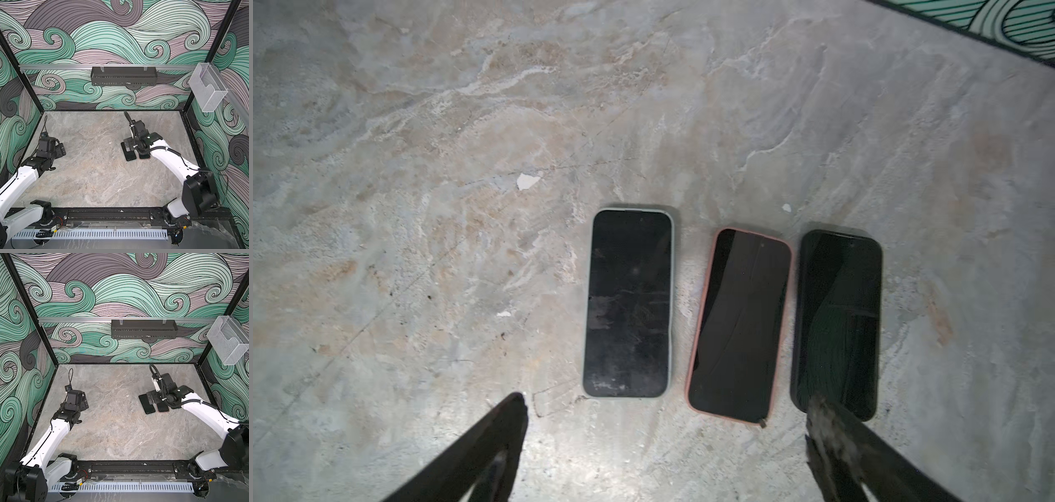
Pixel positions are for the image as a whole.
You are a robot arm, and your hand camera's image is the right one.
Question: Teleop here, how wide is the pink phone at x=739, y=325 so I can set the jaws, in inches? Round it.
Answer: About 3 in.

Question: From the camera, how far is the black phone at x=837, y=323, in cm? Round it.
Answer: Roughly 25 cm.

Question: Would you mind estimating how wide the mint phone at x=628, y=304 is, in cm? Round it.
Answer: Maybe 7 cm.

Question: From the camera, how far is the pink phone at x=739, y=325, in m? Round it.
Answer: About 0.24 m.

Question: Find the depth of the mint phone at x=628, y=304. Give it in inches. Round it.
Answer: Close to 10 in.

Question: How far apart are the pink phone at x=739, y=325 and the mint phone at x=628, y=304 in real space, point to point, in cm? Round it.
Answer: 10 cm

